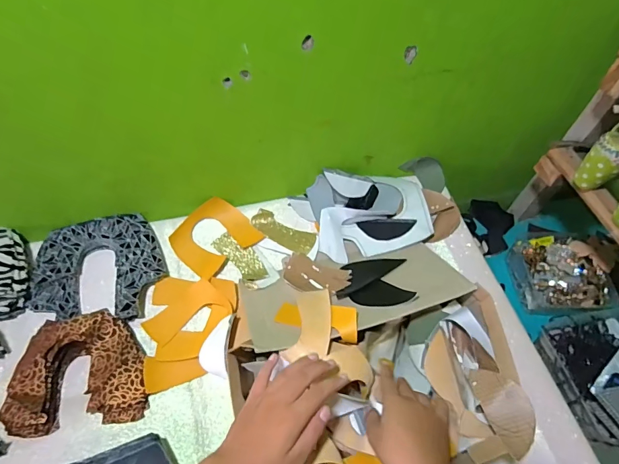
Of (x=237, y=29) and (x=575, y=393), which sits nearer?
(x=237, y=29)

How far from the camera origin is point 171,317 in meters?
0.606

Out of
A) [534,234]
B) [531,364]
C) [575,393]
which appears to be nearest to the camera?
[531,364]

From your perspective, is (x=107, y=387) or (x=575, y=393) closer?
(x=107, y=387)

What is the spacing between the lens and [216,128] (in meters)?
0.585

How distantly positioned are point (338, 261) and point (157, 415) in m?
0.349

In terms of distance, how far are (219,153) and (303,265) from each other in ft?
0.754

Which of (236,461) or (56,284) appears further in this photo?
(56,284)

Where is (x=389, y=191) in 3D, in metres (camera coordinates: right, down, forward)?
(0.147, -0.074, 0.714)

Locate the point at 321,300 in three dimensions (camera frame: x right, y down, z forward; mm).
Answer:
(16, 95, 541)

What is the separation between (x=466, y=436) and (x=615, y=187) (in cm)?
45.6

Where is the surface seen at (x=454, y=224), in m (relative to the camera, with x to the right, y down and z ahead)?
(0.258, -0.014, 0.697)

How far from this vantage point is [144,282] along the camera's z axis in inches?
24.10

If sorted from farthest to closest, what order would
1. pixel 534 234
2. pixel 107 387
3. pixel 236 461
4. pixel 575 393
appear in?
pixel 534 234, pixel 575 393, pixel 107 387, pixel 236 461

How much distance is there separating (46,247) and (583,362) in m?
0.919

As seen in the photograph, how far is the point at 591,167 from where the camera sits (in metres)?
0.603

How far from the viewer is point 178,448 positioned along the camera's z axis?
517 millimetres

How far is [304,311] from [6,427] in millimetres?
410

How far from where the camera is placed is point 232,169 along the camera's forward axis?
669 millimetres

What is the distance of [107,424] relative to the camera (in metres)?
0.520

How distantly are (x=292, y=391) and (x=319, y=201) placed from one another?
1.318 feet

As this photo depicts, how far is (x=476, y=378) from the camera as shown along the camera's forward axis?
49.3cm

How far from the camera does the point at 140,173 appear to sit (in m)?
0.667
